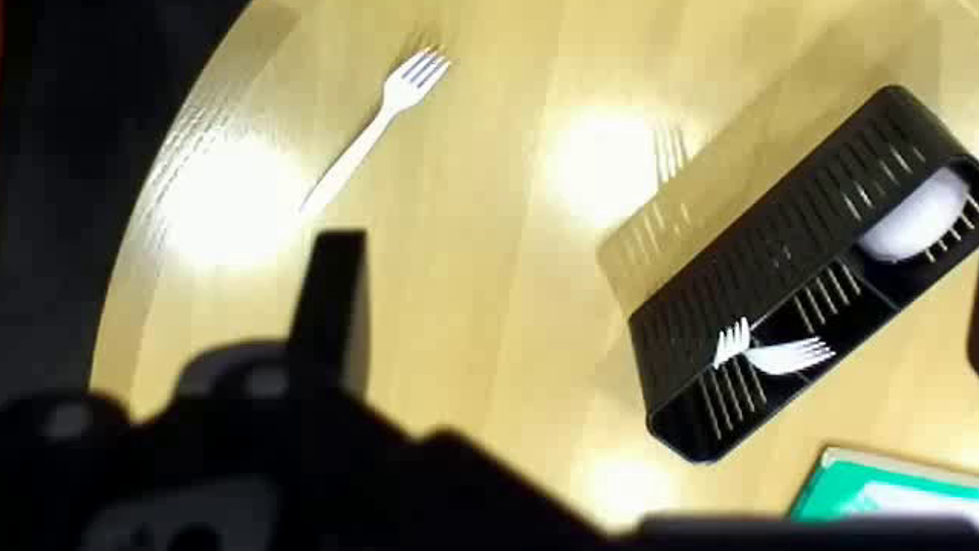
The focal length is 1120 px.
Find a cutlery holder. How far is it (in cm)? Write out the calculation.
Pixel: (785, 270)
Opposite edges: (648, 423), (957, 143)
Size in pixels = sqrt((957 - 648)**2 + (423 - 143)**2) = 417 px
True size ~ 26.3 cm
Depth = focal length * true size / size in pixels = 1120 * 26.3 / 417 = 70.6 cm
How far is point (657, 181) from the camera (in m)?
0.76
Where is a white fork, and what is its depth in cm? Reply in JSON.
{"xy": [410, 78], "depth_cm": 71.8}
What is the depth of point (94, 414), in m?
0.11
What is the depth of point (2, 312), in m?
1.41
